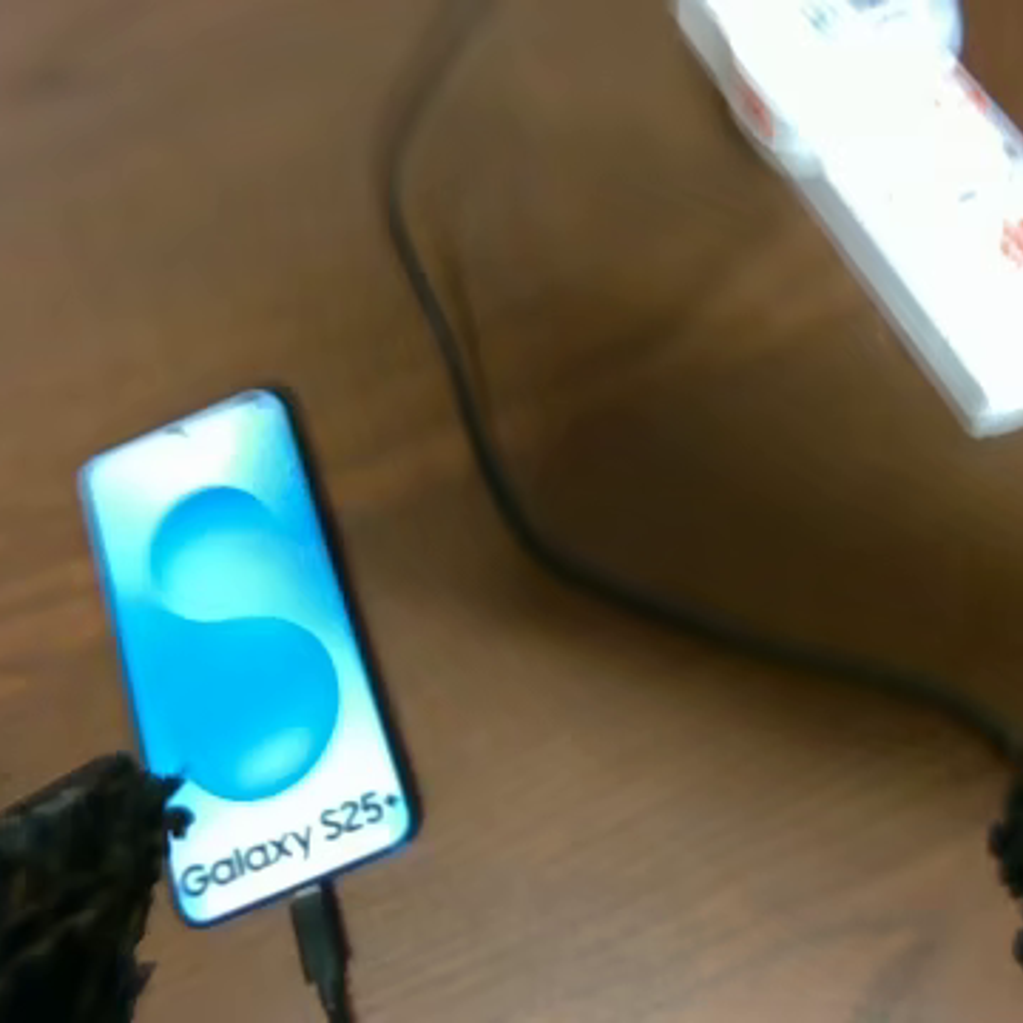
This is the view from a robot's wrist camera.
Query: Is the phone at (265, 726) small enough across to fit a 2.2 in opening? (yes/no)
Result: No
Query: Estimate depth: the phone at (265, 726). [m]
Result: Around 0.278 m.
